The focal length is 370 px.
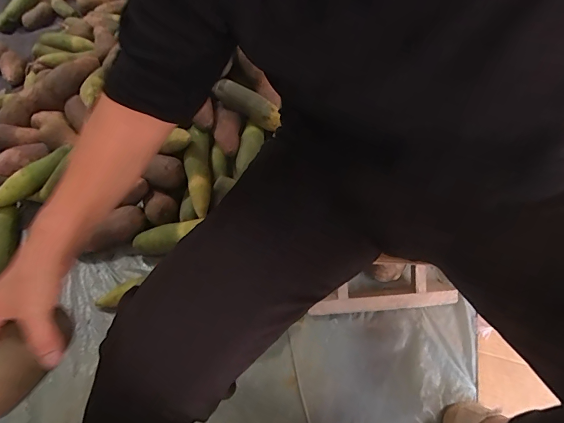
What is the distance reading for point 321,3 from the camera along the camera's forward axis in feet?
0.713

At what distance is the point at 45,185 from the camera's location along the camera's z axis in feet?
2.596

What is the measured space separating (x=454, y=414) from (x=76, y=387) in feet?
1.961

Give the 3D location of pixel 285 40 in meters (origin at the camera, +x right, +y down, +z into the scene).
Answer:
(0.002, -0.113, 0.242)

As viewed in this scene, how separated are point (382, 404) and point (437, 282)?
25.5 centimetres

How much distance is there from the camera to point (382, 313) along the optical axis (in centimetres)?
67.7

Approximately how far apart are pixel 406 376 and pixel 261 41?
57.1 cm

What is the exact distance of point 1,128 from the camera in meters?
0.878

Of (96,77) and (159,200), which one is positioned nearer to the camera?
(159,200)

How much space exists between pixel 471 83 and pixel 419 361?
0.534 metres

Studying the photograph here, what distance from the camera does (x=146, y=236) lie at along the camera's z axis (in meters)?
0.755

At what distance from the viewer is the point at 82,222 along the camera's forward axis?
37.2 cm

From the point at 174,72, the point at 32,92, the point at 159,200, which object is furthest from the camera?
the point at 32,92

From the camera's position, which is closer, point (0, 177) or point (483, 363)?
point (483, 363)

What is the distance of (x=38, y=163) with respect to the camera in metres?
0.814

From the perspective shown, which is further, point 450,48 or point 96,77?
point 96,77

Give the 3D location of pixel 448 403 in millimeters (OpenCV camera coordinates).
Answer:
(259, 299, 585)

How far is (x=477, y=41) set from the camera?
197mm

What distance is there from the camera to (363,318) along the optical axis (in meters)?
0.678

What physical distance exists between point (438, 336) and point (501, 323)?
10.43 inches

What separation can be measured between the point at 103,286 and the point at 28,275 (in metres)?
0.426

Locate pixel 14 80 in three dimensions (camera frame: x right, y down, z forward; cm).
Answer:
(-84.3, -41.3, 114.2)

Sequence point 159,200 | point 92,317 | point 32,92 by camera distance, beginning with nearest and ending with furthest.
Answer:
point 92,317, point 159,200, point 32,92
